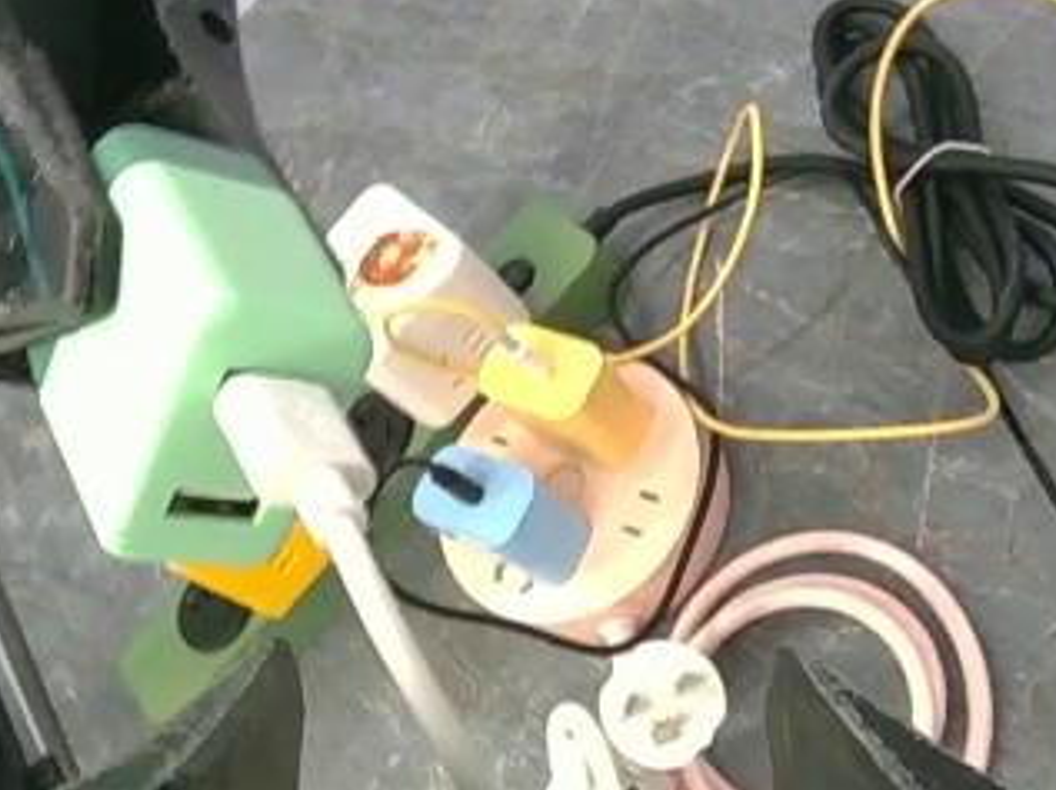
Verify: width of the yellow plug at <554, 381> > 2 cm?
yes
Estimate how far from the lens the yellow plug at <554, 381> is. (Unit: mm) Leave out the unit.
414
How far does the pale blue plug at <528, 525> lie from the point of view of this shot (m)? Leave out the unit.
0.406
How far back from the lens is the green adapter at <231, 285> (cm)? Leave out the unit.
14.7
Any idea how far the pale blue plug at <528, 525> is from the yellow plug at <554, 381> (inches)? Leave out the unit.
1.8
